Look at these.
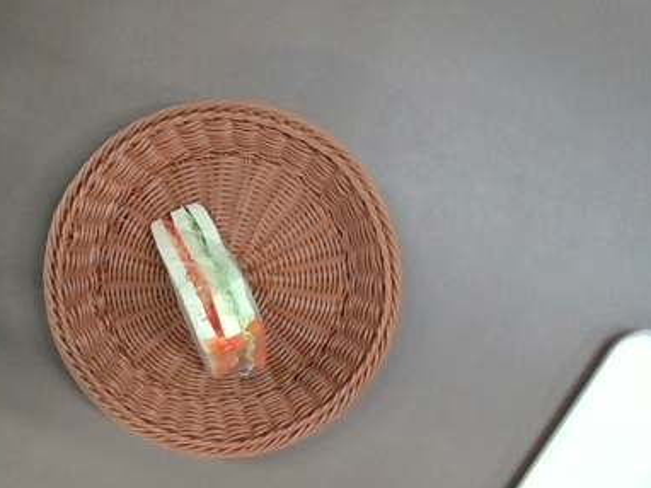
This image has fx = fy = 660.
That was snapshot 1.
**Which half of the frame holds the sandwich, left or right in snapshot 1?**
left

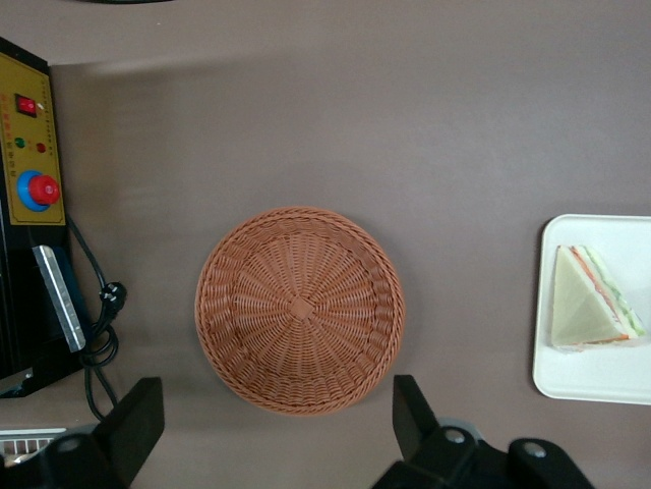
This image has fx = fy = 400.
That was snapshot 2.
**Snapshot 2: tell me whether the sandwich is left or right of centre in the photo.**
right

